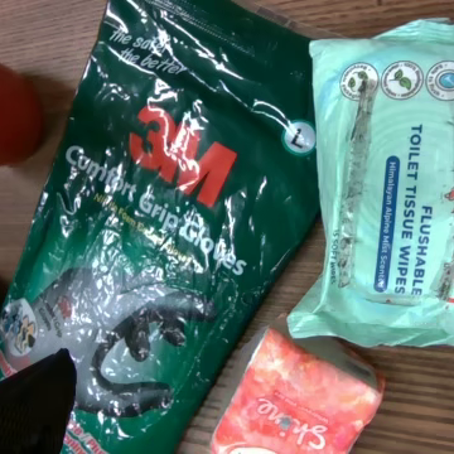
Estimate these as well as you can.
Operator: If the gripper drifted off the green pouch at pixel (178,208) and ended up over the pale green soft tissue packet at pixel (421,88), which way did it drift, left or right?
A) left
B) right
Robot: B
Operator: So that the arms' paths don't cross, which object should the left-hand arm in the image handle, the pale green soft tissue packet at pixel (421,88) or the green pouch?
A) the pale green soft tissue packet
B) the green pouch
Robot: B
